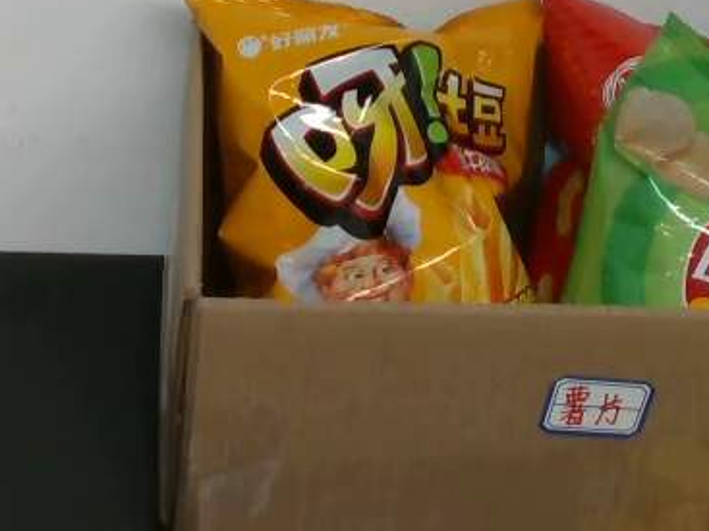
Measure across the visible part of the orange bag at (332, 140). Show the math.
Physical size ≈ 14.6 cm
Edge pixels: (221, 136), (526, 147)
Apparent size = √((526 - 221)² + (147 - 136)²) = 305 px
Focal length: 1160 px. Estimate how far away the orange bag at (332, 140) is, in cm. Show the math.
Distance = focal length · physical size / apparent size = 1160 · 14.6 / 305 = 55.5 cm
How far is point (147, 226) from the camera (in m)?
0.644
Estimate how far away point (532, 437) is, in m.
0.424
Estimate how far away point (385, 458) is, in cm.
41.9
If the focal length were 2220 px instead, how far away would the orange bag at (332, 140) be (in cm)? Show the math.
Distance = focal length · physical size / apparent size = 2220 · 14.6 / 305 = 106.3 cm
